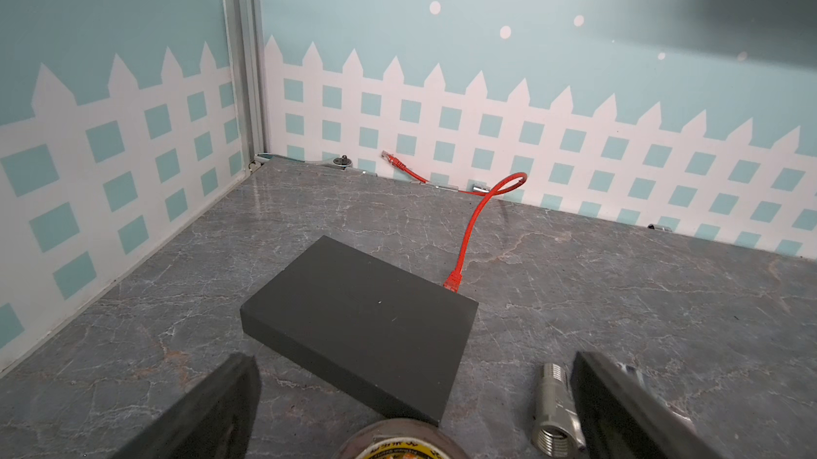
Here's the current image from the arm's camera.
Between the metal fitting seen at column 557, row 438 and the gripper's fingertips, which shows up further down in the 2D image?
In the 2D image, the metal fitting seen at column 557, row 438 appears further down.
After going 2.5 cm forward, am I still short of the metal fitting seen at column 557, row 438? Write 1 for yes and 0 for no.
1
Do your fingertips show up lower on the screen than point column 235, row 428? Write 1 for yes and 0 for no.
0.
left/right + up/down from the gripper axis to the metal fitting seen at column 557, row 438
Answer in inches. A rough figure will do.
The gripper should go 4 in to the right and 5 in down.
